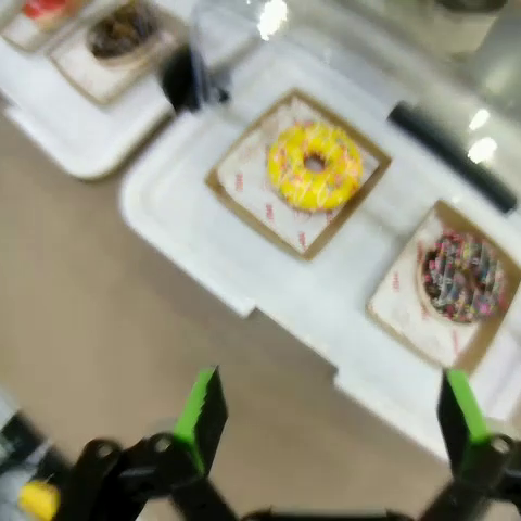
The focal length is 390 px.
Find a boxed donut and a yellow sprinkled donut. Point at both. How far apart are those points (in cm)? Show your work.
Boxed donut: pixel (446, 315), depth ≈ 36.7 cm
Yellow sprinkled donut: pixel (310, 190), depth ≈ 36.7 cm
Difference across the image ≈ 17.8 cm
Depth difference = 36.7 - 36.7 = 0.0 cm
Total distance = √(difference across the image² + depth difference²) = √(17.8² + 0.0²) = 17.8 cm
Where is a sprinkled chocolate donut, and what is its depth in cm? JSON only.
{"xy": [460, 274], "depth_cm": 36.8}
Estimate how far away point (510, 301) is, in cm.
38.5
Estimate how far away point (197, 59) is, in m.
0.307
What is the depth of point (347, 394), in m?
0.381
